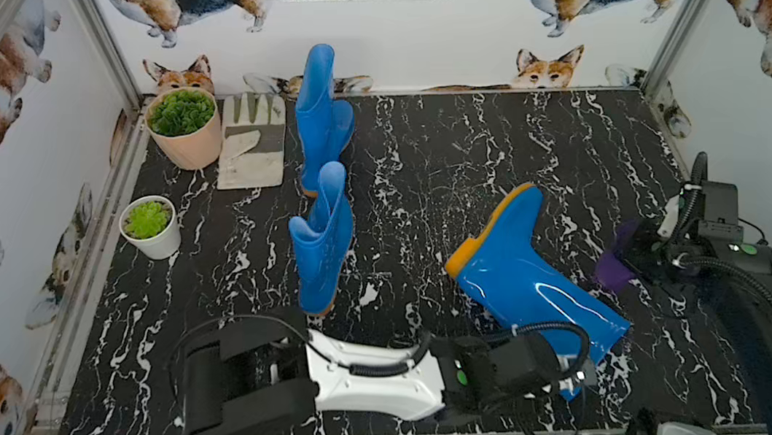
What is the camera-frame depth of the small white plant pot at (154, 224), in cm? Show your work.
Physical size ≈ 9.1 cm
Opposite edges: (134, 244), (173, 204)
Apparent size = √((173 - 134)² + (244 - 204)²) = 56 px
Focal length ≈ 540 px
Depth = focal length × physical size / apparent size = 540 × 9.1 / 56 = 87.8 cm
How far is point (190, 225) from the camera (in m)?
1.028
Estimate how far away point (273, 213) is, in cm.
104.3
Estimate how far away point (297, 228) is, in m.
0.718
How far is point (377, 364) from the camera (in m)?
0.523
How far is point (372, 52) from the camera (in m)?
1.205
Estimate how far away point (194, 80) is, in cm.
124.4
